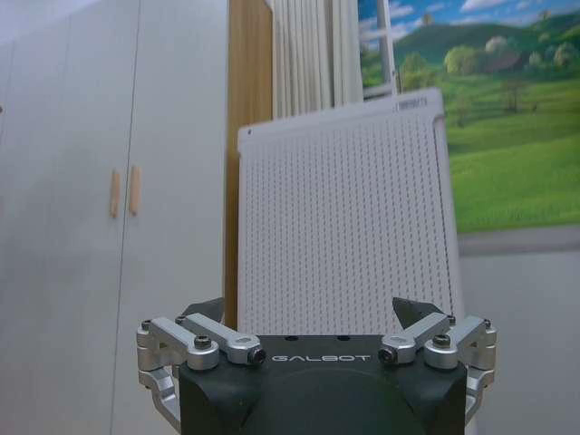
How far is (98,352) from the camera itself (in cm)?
111.9

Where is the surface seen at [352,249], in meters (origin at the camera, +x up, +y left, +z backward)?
(-0.069, -0.146, -0.839)

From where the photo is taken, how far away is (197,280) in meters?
1.03

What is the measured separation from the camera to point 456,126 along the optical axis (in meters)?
1.30

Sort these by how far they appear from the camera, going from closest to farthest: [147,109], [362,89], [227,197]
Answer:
[227,197], [147,109], [362,89]

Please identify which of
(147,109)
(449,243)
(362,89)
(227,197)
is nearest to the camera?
(449,243)

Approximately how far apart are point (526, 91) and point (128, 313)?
151.3 cm

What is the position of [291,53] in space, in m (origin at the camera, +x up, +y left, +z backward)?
(0.687, -0.003, -1.466)

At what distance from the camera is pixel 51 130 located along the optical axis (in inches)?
55.63

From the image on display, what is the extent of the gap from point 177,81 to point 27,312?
98.0 centimetres

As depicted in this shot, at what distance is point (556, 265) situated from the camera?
3.646 ft

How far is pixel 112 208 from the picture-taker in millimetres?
1195

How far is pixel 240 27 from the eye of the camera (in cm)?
124.1

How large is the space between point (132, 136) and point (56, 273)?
0.55 metres

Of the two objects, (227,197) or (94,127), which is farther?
(94,127)

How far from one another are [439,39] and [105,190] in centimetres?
136.0

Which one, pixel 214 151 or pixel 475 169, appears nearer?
pixel 214 151

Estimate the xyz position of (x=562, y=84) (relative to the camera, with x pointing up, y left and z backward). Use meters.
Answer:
(0.452, -0.907, -1.186)

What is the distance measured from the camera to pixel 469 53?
4.335ft

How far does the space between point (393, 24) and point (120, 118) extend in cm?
113.8

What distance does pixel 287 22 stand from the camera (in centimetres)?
150.2

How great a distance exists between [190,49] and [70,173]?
635 mm

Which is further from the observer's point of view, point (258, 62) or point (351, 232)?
point (258, 62)
